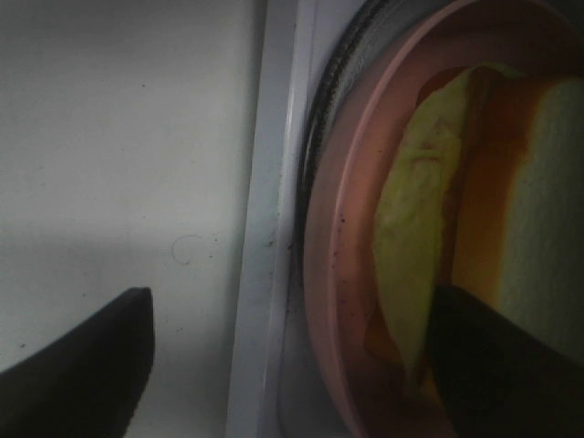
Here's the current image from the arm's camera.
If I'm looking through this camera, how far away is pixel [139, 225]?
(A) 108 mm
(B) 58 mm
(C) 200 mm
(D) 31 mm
(C) 200 mm
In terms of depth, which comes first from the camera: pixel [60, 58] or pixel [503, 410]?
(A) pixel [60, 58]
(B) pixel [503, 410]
(B) pixel [503, 410]
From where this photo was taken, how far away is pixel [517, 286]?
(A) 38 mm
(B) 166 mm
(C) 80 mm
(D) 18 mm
(B) 166 mm
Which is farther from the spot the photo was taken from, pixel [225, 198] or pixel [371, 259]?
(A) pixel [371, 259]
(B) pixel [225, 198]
(B) pixel [225, 198]
